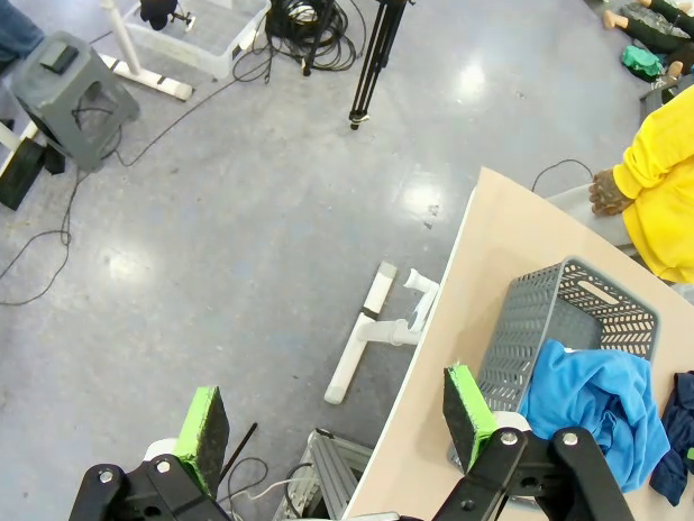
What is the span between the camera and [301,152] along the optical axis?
1449 millimetres

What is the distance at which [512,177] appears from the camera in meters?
1.59

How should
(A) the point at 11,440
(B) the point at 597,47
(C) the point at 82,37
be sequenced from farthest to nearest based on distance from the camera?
1. (B) the point at 597,47
2. (C) the point at 82,37
3. (A) the point at 11,440

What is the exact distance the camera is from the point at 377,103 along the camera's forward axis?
153.8cm

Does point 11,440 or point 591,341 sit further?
point 11,440

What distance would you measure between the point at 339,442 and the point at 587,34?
8.468 feet

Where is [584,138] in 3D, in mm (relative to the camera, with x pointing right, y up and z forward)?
(1184, 609, 1726)

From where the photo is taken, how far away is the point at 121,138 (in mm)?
1355

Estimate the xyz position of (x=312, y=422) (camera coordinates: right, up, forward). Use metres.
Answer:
(-0.116, -0.553, 1.310)

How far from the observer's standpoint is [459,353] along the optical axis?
52.3 cm

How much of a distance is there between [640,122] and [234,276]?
2341 millimetres

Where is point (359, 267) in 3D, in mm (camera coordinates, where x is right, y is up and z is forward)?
(45, -25, 1415)

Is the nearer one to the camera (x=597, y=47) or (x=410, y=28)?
(x=410, y=28)

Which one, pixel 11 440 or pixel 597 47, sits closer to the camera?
pixel 11 440

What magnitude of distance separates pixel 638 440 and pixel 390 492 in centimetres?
32.6

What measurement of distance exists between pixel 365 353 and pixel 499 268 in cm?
88.9

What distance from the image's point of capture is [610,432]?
381 mm

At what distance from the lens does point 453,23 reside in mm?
1701

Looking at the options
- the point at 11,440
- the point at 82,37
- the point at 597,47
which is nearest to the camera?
the point at 11,440

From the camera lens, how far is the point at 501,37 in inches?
68.59

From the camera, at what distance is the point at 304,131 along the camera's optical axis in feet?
4.81

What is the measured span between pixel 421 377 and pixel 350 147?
1134 millimetres

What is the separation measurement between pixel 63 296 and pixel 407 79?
1.61 m
